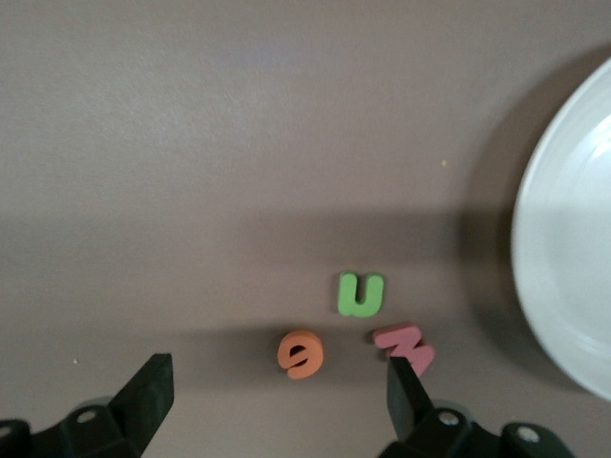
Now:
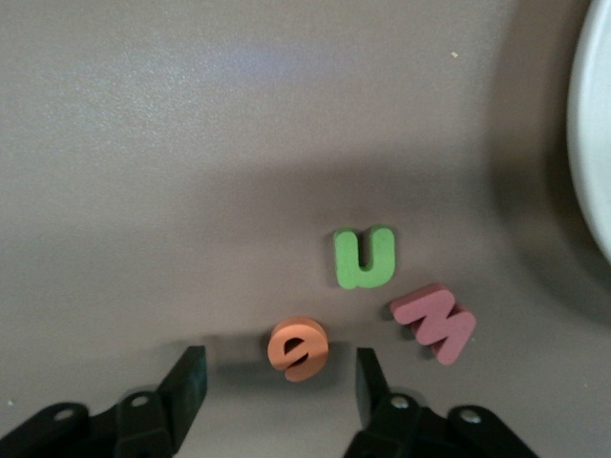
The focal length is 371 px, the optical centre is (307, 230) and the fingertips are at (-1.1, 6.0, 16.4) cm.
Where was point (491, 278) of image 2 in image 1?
[450, 323]
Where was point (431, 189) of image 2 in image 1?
[416, 251]
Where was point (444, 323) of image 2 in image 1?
[411, 352]
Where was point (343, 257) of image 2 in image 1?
[344, 291]
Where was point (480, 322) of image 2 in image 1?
[437, 354]
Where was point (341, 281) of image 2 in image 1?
[340, 308]
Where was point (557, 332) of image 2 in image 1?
[492, 370]
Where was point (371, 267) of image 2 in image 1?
[364, 302]
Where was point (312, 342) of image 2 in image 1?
[312, 351]
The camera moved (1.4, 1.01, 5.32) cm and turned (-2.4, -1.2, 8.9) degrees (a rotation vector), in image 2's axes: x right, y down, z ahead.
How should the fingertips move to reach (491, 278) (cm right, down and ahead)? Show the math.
Match in image 1: (450, 323)
Lens distortion: small
With the camera's turn undone = (450, 323) rotated by (2.4, 1.2, -8.9) degrees = (469, 284)
Disparity in x = 469 - 491 = -22 px
Pixels from centre = 469 - 307 = 162 px
Depth = (focal length * move right - pixels from centre * move ahead) / disparity = (371 * 1.4 - 162 * 5.32) / (-22) = (519.4 - 861.84) / (-22) = -342.44 / (-22) = 15.6 cm
Right of the camera = (x - centre x) * depth / focal length = (491 - 307) * 15.6 / 371 = 7.7 cm
Down from the camera = (y - centre y) * depth / focal length = (278 - 230) * 15.6 / 371 = 2.0 cm
From the fingertips = (right, down, depth) - fingertips = (7.7, 2.0, 15.6) - (-1.1, 6.0, 16.4) = (8.8, -4.0, -0.8) cm
Between the fingers? no
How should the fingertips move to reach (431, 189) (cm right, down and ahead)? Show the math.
Match in image 1: (416, 251)
Lens distortion: small
With the camera's turn undone = (416, 251) rotated by (2.4, 1.2, -8.9) degrees = (425, 218)
Disparity in y = 218 - 189 = 29 px
Pixels from centre = 218 - 230 = -12 px
Depth = (focal length * move down - pixels from centre * move ahead) / disparity = (371 * 1.01 - (-12) * 5.32) / 29 = (374.71 - (-63.84)) / 29 = 438.55 / 29 = 15.1 cm
Right of the camera = (x - centre x) * depth / focal length = (431 - 307) * 15.1 / 371 = 5.0 cm
Down from the camera = (y - centre y) * depth / focal length = (189 - 230) * 15.1 / 371 = -1.7 cm
From the fingertips = (right, down, depth) - fingertips = (5.0, -1.7, 15.1) - (-1.1, 6.0, 16.4) = (6.1, -7.7, -1.3) cm
Between the fingers? no
